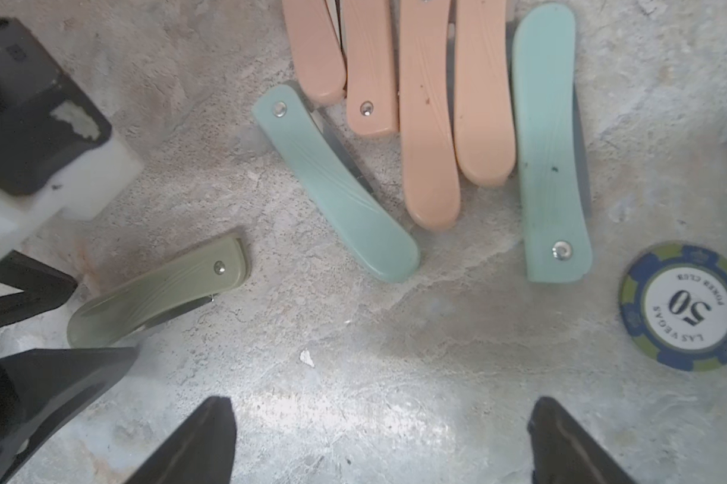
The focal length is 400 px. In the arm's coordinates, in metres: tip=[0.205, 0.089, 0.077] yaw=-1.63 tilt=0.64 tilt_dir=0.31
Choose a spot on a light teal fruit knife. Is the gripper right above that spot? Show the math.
Light teal fruit knife: at (384, 249)
Going straight down, the gripper lands at: (424, 341)
Offset right in the image ≈ -0.014 m
Offset up in the image ≈ 0.034 m
Image right, in the arm's axes = (cos(yaw), sin(yaw)) = (cos(-1.63), sin(-1.63)) = (-0.059, -0.998)
Image up, in the arm's axes = (-sin(yaw), cos(yaw)) = (0.998, -0.059)
Move = offset right * image right + offset up * image up = -0.014 * (-0.059, -0.998) + 0.034 * (0.998, -0.059) = (0.035, 0.012) m
Goal = tip + move = (0.205, 0.089) + (0.035, 0.012) = (0.240, 0.101) m
Distance to move = sqrt(0.035^2 + 0.012^2) = 0.037 m
Lined up (within 0.02 m)? 0.037 >= 0.02, so no
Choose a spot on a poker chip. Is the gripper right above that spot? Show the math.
Poker chip: at (689, 311)
Going straight down, the gripper lands at: (424, 341)
Offset right in the image ≈ 0.091 m
Offset up in the image ≈ 0.016 m
Image right, in the arm's axes = (cos(yaw), sin(yaw)) = (cos(-1.63), sin(-1.63)) = (-0.059, -0.998)
Image up, in the arm's axes = (-sin(yaw), cos(yaw)) = (0.998, -0.059)
Move = offset right * image right + offset up * image up = 0.091 * (-0.059, -0.998) + 0.016 * (0.998, -0.059) = (0.011, -0.092) m
Goal = tip + move = (0.205, 0.089) + (0.011, -0.092) = (0.216, -0.003) m
Distance to move = sqrt(0.011^2 + (-0.092)^2) = 0.093 m
Lined up (within 0.02 m)? 0.093 >= 0.02, so no
